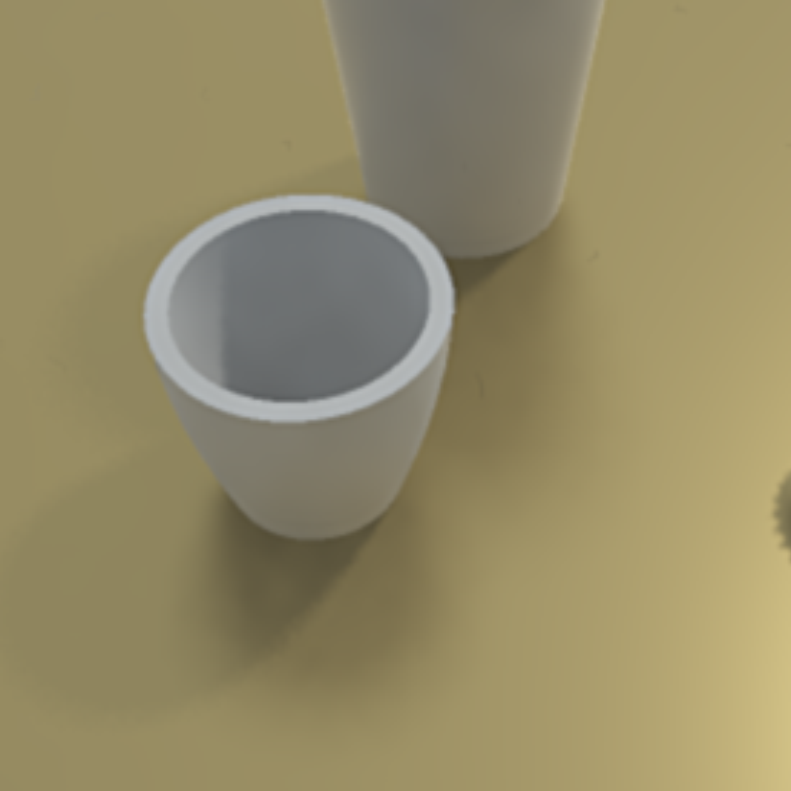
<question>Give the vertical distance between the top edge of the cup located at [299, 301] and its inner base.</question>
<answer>5cm</answer>
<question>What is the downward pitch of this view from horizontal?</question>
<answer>50 degrees</answer>
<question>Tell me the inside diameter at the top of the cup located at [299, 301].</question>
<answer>5cm</answer>
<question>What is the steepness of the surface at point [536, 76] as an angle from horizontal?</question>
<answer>83 degrees</answer>
